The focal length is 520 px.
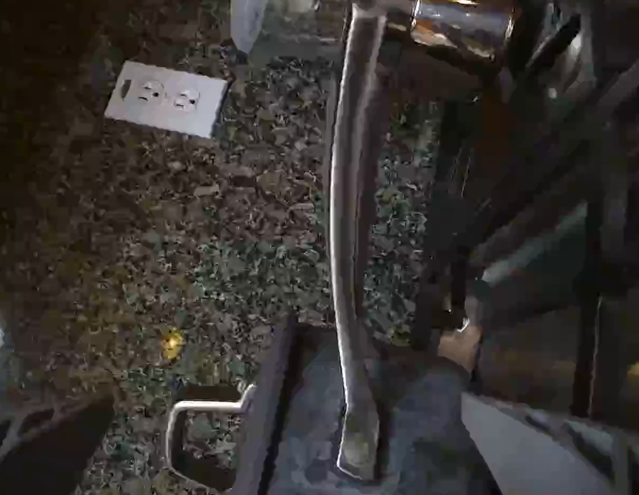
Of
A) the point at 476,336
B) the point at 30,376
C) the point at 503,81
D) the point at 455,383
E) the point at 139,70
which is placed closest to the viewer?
the point at 455,383

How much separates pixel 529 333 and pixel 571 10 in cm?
15.8

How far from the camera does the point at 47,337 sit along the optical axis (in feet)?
1.443

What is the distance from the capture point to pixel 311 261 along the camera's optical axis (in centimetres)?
48.4

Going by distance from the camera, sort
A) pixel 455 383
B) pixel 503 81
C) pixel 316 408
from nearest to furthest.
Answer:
pixel 316 408 < pixel 455 383 < pixel 503 81

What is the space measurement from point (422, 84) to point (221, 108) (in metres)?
0.229

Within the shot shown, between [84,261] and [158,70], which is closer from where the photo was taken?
[84,261]

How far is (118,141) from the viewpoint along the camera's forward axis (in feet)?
1.642

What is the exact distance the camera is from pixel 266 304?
1.538ft

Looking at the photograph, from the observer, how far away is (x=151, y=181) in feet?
1.613

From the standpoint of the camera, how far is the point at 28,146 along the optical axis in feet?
1.606

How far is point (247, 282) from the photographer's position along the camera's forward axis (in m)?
0.473

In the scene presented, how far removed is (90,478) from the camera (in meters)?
0.410

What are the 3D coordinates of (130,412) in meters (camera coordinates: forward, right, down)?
(0.429, -0.163, 0.143)

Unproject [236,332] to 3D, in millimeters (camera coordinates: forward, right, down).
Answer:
(459, -74, 76)

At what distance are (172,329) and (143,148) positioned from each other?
7.23 inches

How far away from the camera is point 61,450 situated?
0.084 meters

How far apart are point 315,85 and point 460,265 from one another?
0.282 metres

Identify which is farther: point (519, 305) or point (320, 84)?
point (320, 84)

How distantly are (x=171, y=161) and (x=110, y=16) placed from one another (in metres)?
0.195

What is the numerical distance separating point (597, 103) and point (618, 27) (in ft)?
0.122

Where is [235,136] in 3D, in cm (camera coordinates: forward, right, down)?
(51.4, -8.3, -11.1)
